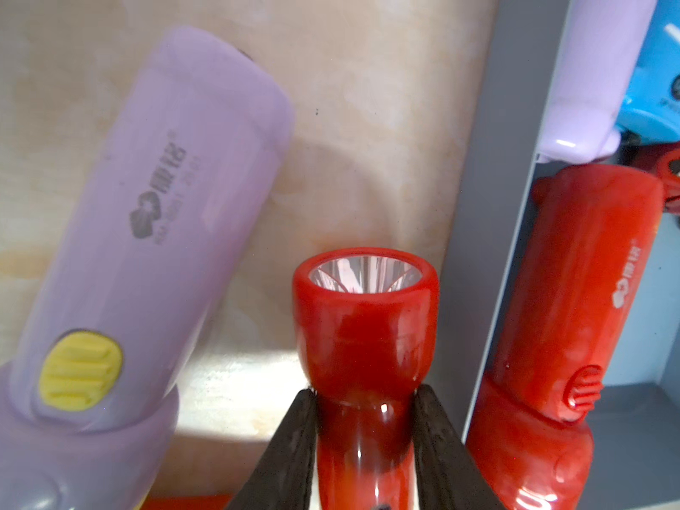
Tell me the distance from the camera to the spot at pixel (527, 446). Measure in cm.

About 9.6 centimeters.

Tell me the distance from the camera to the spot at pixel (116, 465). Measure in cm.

About 6.7 centimeters.

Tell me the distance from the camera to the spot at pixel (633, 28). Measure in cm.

About 7.4 centimeters.

